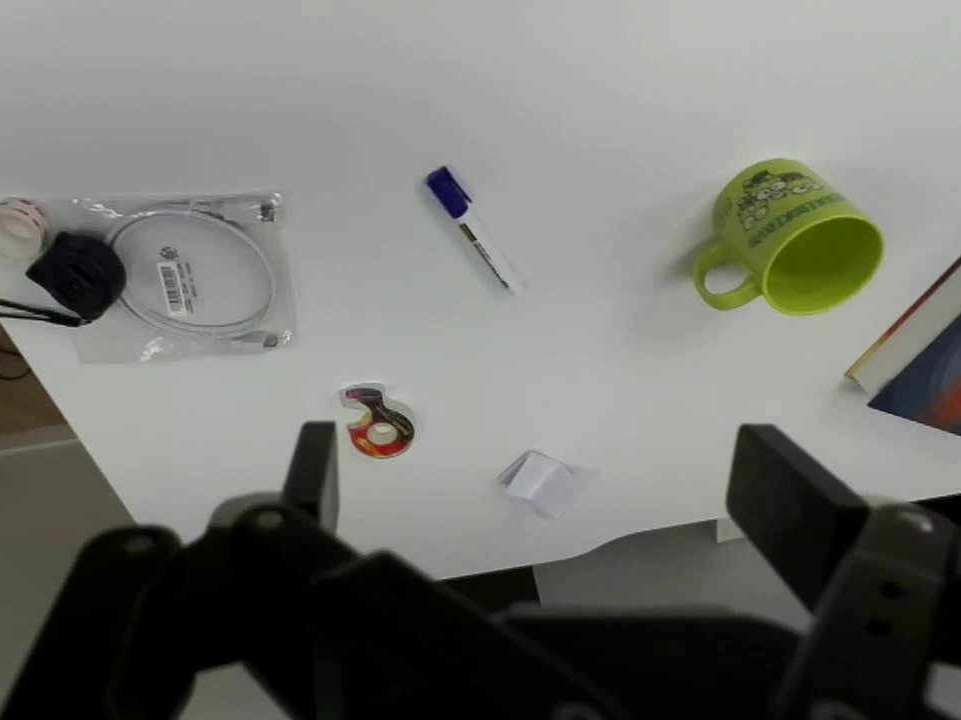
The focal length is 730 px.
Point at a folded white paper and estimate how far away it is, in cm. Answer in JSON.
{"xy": [543, 484], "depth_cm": 79.4}
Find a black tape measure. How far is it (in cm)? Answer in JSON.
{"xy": [79, 275], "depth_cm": 55.9}
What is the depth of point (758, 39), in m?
0.520
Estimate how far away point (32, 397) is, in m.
1.602
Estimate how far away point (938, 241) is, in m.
0.644
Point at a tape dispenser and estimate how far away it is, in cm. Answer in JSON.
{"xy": [379, 420], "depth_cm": 71.5}
